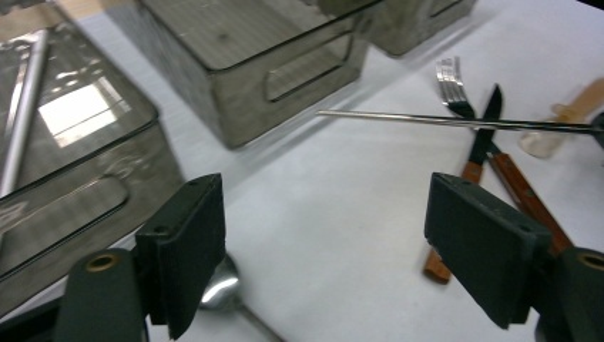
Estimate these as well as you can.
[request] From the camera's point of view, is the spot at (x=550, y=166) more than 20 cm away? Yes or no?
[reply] Yes
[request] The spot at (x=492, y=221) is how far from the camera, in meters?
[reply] 0.074 m
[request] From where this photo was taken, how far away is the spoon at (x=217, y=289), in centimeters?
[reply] 18.0 cm
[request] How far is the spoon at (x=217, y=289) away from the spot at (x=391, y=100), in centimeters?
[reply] 21.2 cm
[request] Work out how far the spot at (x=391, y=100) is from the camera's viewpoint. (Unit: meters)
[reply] 0.280 m
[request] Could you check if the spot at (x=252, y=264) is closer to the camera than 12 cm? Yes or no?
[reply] No
